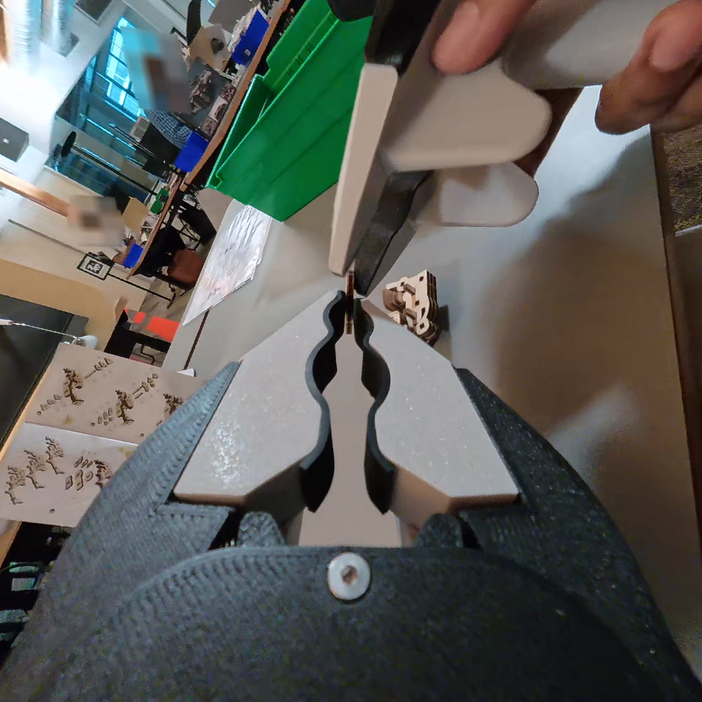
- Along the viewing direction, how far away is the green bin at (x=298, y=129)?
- 0.329 m
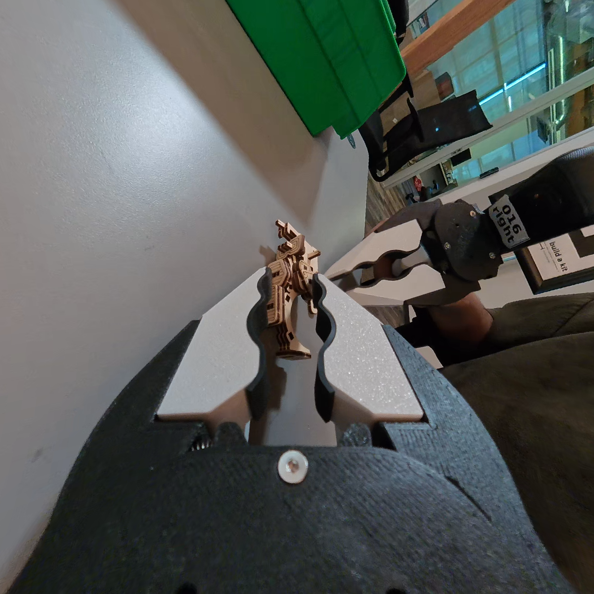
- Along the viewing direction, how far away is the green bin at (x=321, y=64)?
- 0.228 m
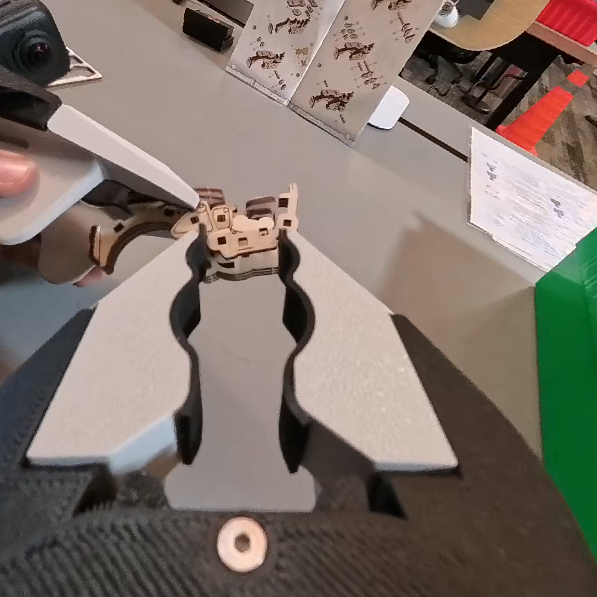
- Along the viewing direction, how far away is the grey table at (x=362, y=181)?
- 0.421 m
